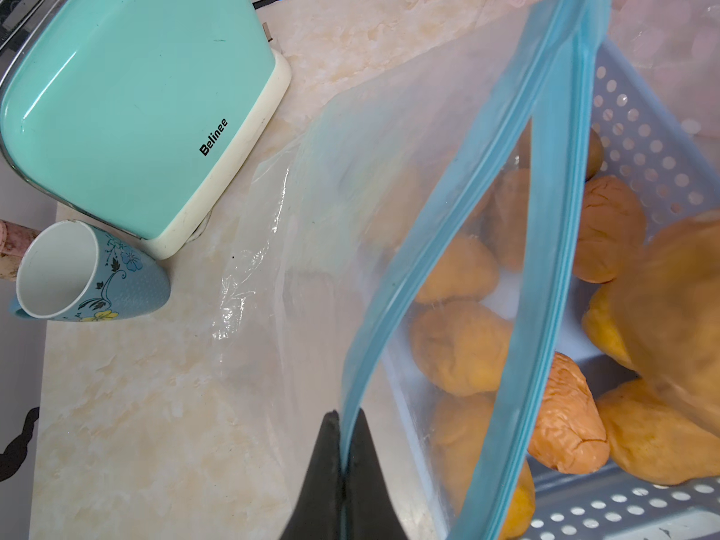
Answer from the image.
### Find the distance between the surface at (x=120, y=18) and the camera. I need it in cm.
19.3cm, roughly.

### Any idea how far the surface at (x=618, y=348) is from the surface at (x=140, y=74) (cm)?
They're about 41.4cm apart.

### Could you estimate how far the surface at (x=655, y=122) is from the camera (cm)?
I'd say 24.4cm.

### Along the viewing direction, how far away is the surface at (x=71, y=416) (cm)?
31.1cm from the camera.

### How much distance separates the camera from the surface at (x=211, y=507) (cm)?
It's 27.9cm away.

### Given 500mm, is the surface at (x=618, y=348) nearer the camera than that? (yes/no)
Yes.

